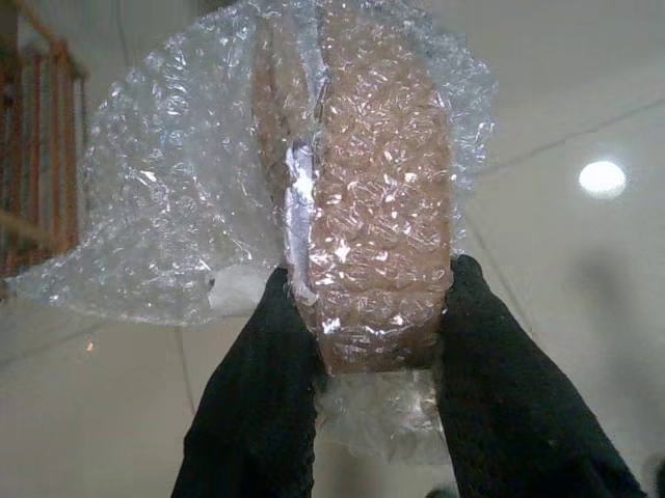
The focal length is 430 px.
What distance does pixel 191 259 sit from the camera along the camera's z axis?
0.125 metres

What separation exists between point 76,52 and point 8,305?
0.631 metres

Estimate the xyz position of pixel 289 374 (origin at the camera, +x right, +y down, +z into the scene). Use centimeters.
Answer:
(-0.7, 1.9, 6.2)

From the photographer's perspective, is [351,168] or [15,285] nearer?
[351,168]

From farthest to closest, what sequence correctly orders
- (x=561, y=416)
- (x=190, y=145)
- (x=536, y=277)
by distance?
(x=536, y=277) > (x=190, y=145) > (x=561, y=416)

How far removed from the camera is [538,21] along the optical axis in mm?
838

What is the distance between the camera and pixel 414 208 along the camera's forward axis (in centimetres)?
7.4

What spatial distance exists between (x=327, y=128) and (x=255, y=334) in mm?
39

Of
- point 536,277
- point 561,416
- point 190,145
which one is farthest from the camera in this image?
point 536,277

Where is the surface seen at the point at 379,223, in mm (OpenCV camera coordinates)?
(8, -4, 73)

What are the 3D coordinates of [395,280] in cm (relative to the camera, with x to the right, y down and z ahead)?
(1.0, 0.5, 7.2)

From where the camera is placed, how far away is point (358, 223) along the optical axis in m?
0.073

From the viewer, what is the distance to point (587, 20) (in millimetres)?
829

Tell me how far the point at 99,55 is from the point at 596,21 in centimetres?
111.6

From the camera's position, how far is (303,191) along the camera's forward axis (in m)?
0.076

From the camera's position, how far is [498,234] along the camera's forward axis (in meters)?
0.716

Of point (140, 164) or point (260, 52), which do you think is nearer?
point (260, 52)

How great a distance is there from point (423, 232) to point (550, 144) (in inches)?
31.39

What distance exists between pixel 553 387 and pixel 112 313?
123mm

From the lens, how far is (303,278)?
0.239ft

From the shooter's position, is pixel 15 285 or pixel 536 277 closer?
pixel 15 285

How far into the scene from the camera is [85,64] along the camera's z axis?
3.351 ft

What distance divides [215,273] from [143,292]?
0.99 inches
